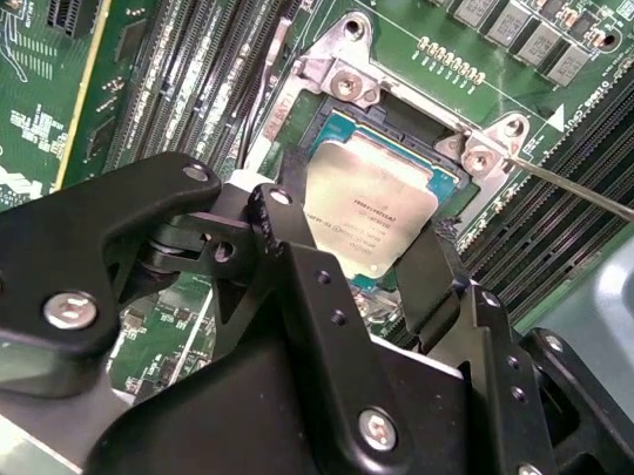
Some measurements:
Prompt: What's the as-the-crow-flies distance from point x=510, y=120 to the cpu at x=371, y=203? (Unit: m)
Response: 0.048 m or so.

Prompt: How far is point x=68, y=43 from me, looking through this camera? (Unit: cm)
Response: I'd say 13.0 cm.

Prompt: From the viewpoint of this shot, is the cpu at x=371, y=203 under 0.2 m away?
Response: Yes.

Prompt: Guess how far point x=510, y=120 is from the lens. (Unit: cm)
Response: Maybe 13.5 cm.

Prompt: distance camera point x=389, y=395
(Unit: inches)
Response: It's about 2.7 in away.

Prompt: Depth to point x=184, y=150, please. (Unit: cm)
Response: That's 14.5 cm.

